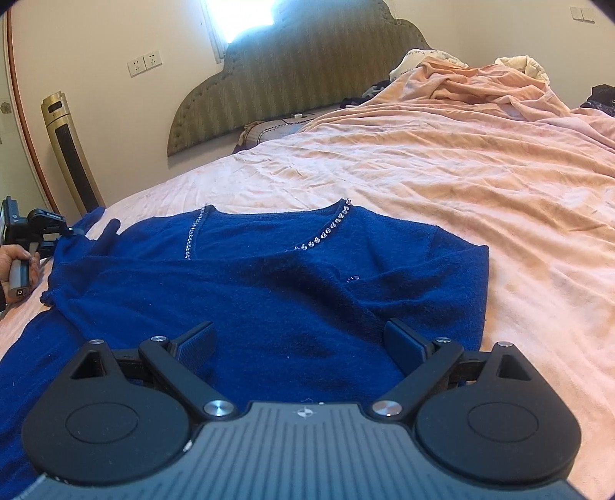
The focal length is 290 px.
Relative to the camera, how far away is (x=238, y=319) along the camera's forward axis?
172mm

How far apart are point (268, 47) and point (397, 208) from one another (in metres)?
1.428

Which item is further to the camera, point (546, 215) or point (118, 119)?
point (118, 119)

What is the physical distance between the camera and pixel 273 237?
0.841 feet

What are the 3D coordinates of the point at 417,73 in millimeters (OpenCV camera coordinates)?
(330, -544, 666)

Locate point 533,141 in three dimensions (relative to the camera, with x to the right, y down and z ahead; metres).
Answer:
(0.354, -0.181, 0.310)

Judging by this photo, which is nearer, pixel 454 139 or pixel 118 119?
pixel 454 139

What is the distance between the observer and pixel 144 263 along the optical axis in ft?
0.818

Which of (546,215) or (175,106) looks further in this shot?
(175,106)

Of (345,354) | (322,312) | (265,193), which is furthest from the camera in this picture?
(265,193)

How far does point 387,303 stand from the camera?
0.513ft

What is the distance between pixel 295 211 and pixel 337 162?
148 millimetres

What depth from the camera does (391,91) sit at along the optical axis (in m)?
0.726

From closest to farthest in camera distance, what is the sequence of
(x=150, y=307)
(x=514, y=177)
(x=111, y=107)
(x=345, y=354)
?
(x=345, y=354), (x=150, y=307), (x=514, y=177), (x=111, y=107)

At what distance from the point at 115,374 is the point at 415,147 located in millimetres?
445

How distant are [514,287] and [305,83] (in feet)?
5.085

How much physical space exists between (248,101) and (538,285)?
1476mm

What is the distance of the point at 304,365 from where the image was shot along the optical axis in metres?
0.137

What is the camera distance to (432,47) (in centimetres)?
152.4

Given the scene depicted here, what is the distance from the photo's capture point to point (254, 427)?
50 mm

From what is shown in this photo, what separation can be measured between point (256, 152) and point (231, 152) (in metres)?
0.930

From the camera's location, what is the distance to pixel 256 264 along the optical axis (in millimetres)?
204

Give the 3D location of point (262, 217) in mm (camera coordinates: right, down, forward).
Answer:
(-44, -44, 297)
